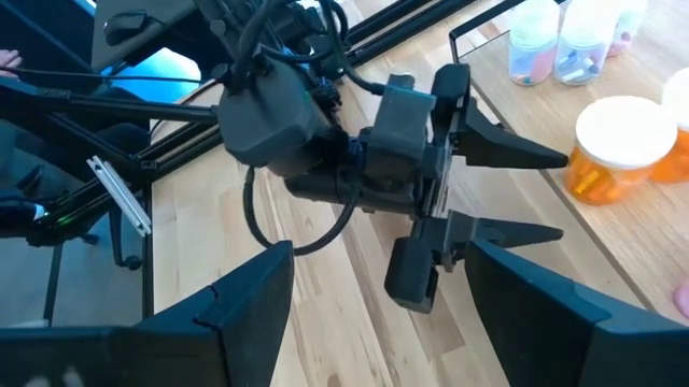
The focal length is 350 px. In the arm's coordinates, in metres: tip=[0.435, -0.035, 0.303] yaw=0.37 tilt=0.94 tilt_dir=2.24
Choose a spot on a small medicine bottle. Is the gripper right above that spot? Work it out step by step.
Small medicine bottle: at (626, 124)
Spot straight below the gripper: (472, 351)
Offset right in the image ≈ 0.117 m
Offset up in the image ≈ 0.093 m
Image right, in the arm's axes = (cos(yaw), sin(yaw)) = (cos(0.37), sin(0.37)) = (0.932, 0.362)
Image up, in the arm's axes = (-sin(yaw), cos(yaw)) = (-0.362, 0.932)
Move = offset right × image right + offset up × image up = 0.117 × (0.932, 0.362) + 0.093 × (-0.362, 0.932) = (0.075, 0.129) m
Goal = tip + move = (0.435, -0.035) + (0.075, 0.129) = (0.510, 0.094) m
Length of the move = √(0.075² + 0.129²) = 0.149 m
Lined up (within 0.02 m)? 0.149 ≥ 0.02, so no
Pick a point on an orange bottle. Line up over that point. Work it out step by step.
Orange bottle: at (671, 171)
Spot straight below the gripper: (472, 351)
Offset right in the image ≈ 0.153 m
Offset up in the image ≈ 0.089 m
Image right, in the arm's axes = (cos(yaw), sin(yaw)) = (cos(0.37), sin(0.37)) = (0.932, 0.362)
Image up, in the arm's axes = (-sin(yaw), cos(yaw)) = (-0.362, 0.932)
Move = offset right × image right + offset up × image up = 0.153 × (0.932, 0.362) + 0.089 × (-0.362, 0.932) = (0.110, 0.138) m
Goal = tip + move = (0.435, -0.035) + (0.110, 0.138) = (0.545, 0.103) m
Length of the move = √(0.110² + 0.138²) = 0.176 m
Lined up already (within 0.02 m)? 0.176 ≥ 0.02, so no
